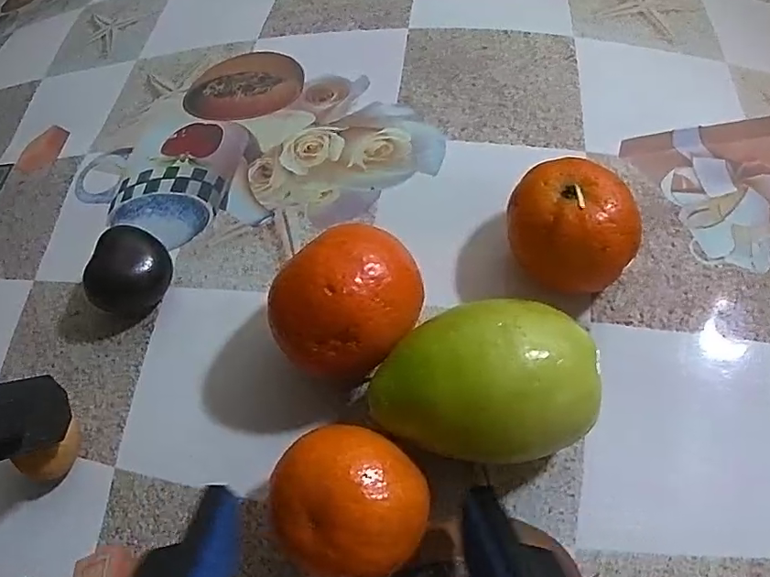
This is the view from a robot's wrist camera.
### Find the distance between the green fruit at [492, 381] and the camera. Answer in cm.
11.1cm

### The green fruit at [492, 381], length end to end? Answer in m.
0.051m

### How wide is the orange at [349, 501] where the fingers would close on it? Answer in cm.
3.5cm

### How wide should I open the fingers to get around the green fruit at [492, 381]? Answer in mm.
35mm

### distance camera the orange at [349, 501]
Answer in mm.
111mm

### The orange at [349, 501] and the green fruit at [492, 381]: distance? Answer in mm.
38mm

